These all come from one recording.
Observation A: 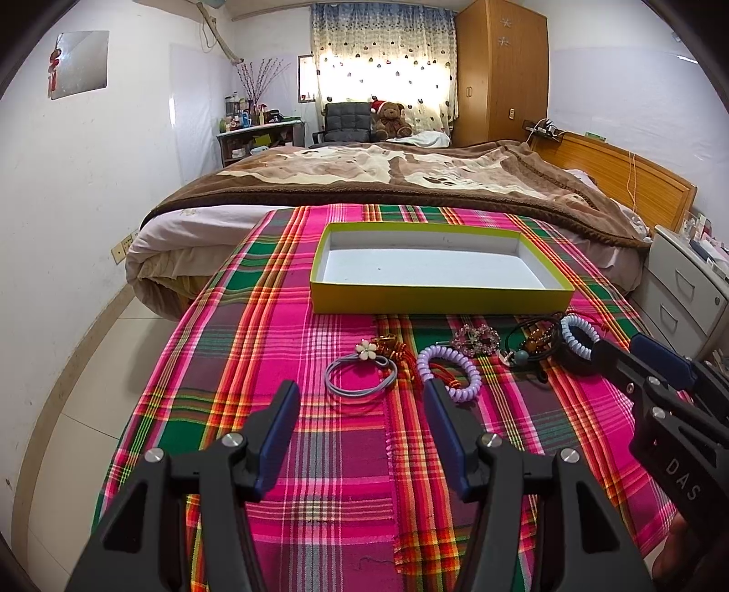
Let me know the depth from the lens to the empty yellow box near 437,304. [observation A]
Close to 25.1 centimetres.
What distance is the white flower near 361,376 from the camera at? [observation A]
I'd say 20.8 centimetres.
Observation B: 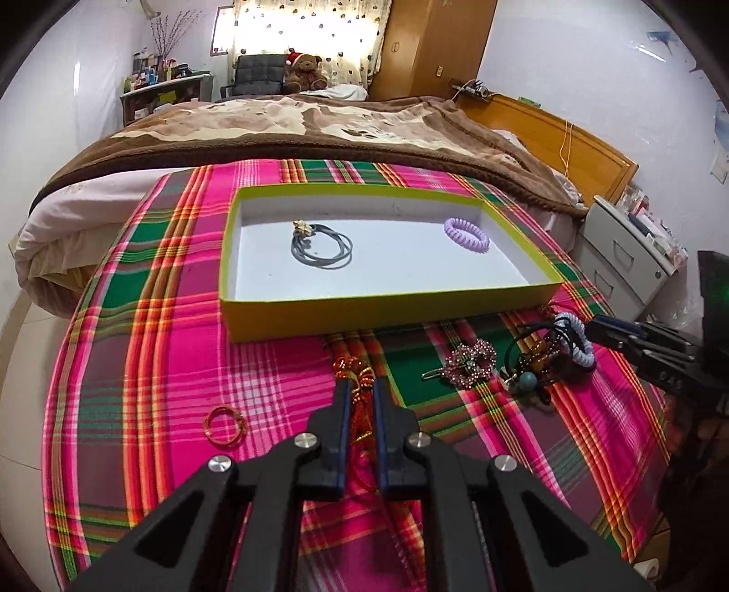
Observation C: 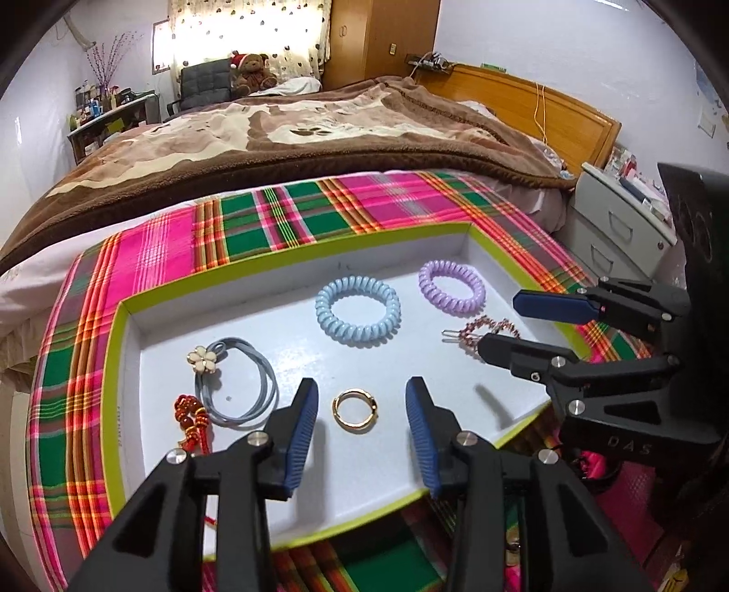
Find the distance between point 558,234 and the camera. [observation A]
Point 558,234 sits about 43.6 centimetres away.
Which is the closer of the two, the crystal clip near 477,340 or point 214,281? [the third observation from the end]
The nearer one is the crystal clip near 477,340.
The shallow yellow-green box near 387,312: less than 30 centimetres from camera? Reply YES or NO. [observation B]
YES
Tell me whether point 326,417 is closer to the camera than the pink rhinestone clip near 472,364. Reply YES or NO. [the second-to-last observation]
YES
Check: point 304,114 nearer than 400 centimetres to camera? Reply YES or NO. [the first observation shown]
YES
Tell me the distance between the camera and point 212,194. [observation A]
Around 63.1 centimetres.
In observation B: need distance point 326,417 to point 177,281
Best guess: 16.3 centimetres.
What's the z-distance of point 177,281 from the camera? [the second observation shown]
17.6 centimetres from the camera.
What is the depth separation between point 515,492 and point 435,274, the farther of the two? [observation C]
Point 435,274 sits 15.4 centimetres further back.
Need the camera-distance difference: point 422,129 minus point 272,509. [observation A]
By about 211.9 centimetres.
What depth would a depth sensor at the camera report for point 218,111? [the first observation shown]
178.7 centimetres from the camera.
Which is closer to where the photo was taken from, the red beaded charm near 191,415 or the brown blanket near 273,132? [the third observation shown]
The red beaded charm is closer.
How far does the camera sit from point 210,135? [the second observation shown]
It's roughly 57.3 centimetres from the lens.
